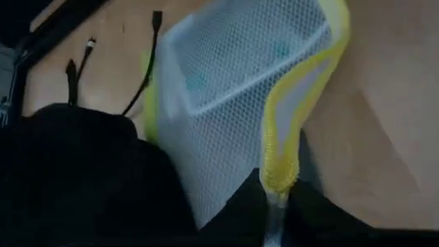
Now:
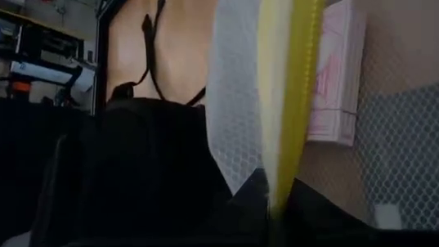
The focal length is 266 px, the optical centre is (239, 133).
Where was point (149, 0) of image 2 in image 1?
[74, 49]
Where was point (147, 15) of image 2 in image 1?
[72, 61]
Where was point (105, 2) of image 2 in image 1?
[25, 51]
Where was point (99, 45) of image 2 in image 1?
[14, 89]
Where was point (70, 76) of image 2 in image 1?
out of view
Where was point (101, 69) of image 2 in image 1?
[14, 111]
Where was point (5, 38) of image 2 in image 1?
out of view
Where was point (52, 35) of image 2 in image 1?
out of view
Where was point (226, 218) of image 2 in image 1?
on the gripper
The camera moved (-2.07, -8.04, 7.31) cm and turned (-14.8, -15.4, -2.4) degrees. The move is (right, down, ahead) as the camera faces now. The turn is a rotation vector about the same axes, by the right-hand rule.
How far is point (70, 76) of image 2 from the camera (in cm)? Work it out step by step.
Match in image 1: out of view, so can't triangulate
Depth by eye ≈ 304.5 cm
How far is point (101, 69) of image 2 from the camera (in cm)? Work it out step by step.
Match in image 1: (14, 111)
Lens distortion: small
Corrected for the turn = (14, 111) rotated by (14.8, 15.4, 2.4) degrees = (110, 41)
Parallax in y = 41 − 69 = -28 px
Pixels from centre = 41 − 133 = -92 px
Depth = (focal length × move down − pixels from centre × move ahead) ÷ parallax = (266 × (-8.04) − (-92) × 7.31) ÷ (-28) = (-2138.64 − (-672.52)) ÷ (-28) = -1466.12 ÷ (-28) = 52.4 cm
